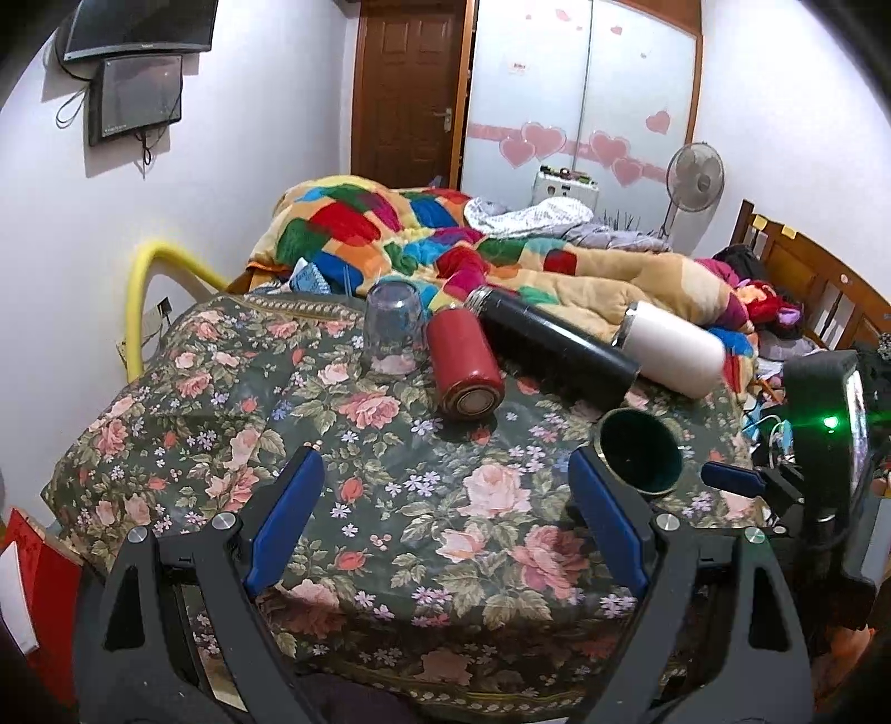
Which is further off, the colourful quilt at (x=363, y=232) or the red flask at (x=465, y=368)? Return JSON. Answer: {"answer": "colourful quilt"}
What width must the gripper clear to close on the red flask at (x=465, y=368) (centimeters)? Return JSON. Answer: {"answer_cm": 5.6}
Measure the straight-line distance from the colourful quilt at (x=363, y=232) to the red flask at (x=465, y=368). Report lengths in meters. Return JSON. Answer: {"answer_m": 0.564}
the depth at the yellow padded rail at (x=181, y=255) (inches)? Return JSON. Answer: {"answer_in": 38.4}
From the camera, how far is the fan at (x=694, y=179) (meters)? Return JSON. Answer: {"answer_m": 1.245}
